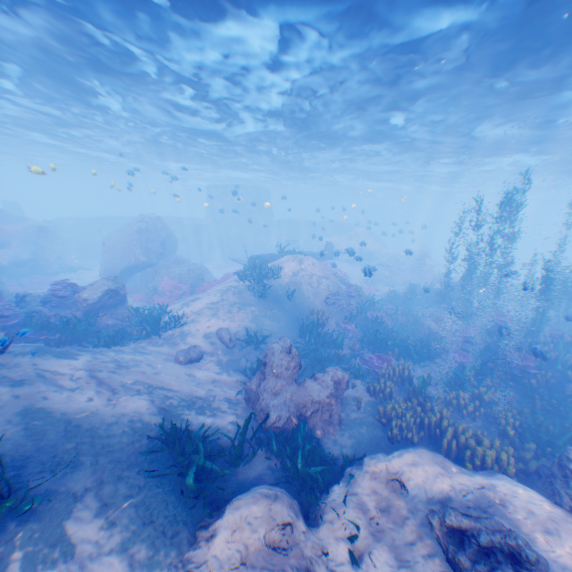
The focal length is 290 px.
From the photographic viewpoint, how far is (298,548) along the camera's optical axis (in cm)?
476

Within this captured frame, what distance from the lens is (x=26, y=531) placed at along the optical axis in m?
4.10

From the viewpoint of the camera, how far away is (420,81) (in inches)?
535

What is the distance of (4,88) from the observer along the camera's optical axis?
17.0 meters

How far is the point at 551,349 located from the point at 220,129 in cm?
2437

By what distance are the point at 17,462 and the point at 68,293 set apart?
953 centimetres

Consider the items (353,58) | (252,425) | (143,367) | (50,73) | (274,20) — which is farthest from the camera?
(50,73)

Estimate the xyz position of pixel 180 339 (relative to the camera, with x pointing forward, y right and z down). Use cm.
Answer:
(1274, -472, 237)

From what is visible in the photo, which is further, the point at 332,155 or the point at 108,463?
the point at 332,155

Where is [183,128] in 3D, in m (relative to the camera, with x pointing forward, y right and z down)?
(22.52, -8.06, -12.42)

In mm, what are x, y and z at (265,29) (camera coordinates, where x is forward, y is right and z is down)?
(10555, -742, -9450)

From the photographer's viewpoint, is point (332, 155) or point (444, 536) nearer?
point (444, 536)

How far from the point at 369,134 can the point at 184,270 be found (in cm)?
1713

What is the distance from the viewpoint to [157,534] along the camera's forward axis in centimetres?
470

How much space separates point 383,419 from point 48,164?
57.6 meters

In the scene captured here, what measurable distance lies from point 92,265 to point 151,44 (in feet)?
89.4

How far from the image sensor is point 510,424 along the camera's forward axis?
8227 mm

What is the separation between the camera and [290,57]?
12.2 metres

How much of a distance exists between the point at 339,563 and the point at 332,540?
326 mm

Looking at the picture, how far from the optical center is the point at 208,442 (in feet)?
20.6

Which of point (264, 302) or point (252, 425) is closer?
point (252, 425)

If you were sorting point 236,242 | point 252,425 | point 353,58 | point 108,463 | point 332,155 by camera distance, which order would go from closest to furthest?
1. point 108,463
2. point 252,425
3. point 353,58
4. point 332,155
5. point 236,242

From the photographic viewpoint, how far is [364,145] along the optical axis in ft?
79.8
